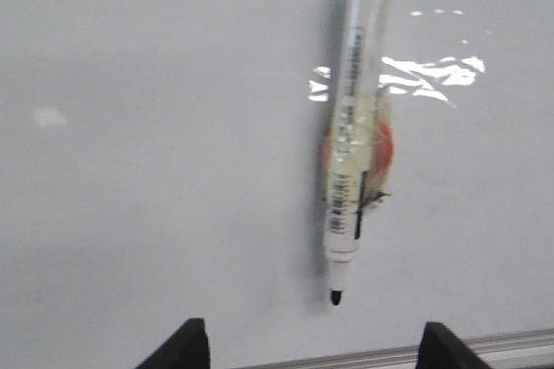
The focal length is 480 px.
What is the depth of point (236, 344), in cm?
22.5
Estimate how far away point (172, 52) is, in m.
0.191
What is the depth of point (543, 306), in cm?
23.5
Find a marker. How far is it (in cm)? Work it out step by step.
Position in the image: (352, 132)
Edges: (329, 148), (373, 154)
Size in the image = √((373 − 329)² + (154 − 148)²) = 44 px
Actual size ≈ 1.7 cm
Distance = focal length × actual size / size in the image = 480 × 1.7 / 44 = 18.5 cm
